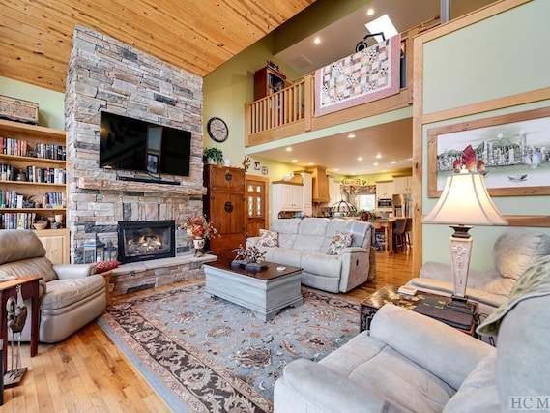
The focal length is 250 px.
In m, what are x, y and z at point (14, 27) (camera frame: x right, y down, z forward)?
(-3.16, -2.16, 2.89)

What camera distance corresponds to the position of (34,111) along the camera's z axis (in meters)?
3.38

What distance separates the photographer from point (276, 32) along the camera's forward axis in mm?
6974

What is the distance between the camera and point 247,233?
5866 millimetres

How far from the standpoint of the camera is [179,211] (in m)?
4.22

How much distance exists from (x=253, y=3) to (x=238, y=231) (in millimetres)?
3926

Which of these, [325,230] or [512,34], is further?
[325,230]

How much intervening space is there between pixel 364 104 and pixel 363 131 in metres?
0.42

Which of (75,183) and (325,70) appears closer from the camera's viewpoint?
(75,183)

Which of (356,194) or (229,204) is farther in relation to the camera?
(356,194)

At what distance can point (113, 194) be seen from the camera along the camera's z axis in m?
3.52

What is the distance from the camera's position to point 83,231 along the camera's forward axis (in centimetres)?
322

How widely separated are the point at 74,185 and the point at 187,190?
1.50 m

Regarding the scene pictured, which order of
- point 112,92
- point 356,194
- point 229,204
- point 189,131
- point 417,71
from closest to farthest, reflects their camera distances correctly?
point 417,71 < point 112,92 < point 189,131 < point 229,204 < point 356,194

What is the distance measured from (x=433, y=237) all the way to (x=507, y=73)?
162cm

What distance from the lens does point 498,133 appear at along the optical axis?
2422mm

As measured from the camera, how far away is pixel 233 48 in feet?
13.1

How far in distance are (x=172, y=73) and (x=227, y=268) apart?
343 centimetres

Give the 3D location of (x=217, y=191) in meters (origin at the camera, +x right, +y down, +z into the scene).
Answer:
(-1.19, -0.30, 5.08)

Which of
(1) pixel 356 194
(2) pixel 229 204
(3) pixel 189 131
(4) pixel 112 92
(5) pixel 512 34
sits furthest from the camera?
(1) pixel 356 194

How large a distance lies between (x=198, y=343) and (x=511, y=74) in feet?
11.9

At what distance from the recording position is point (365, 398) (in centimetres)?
72

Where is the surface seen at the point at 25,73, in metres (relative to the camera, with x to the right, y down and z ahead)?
(-3.61, -1.93, 3.47)
